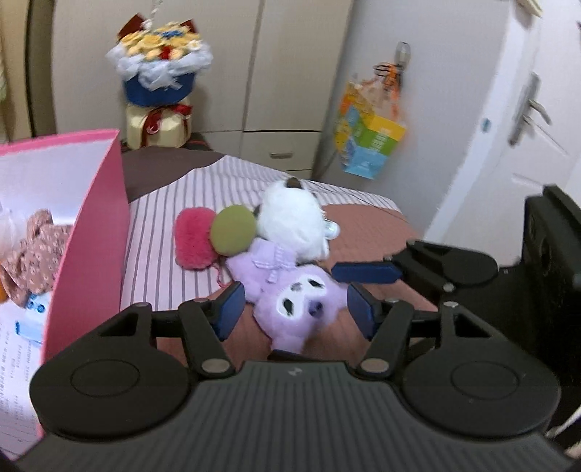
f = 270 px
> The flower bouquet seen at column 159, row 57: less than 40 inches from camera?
Yes
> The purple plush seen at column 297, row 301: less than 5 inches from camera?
No
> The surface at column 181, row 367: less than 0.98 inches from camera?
No
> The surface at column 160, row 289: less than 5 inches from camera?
No
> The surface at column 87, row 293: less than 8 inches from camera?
Yes
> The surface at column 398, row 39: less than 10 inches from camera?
No
